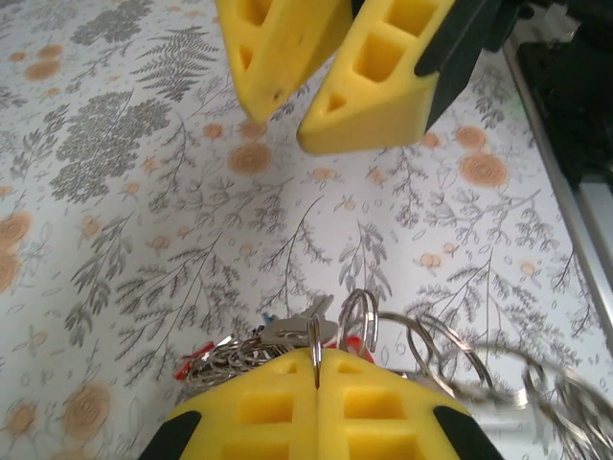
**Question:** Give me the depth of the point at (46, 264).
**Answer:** Estimated at 281 mm.

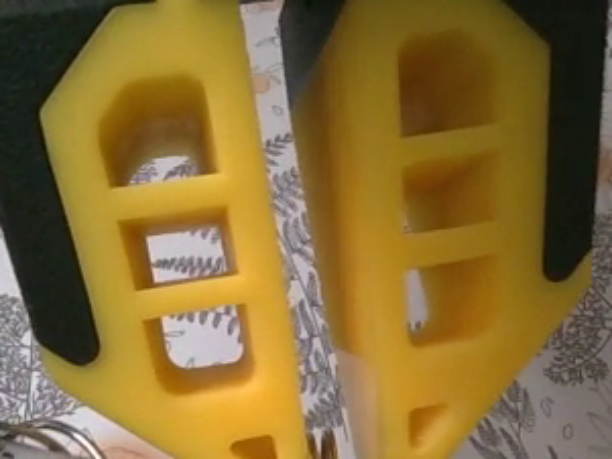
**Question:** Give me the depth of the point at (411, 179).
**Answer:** Estimated at 90 mm.

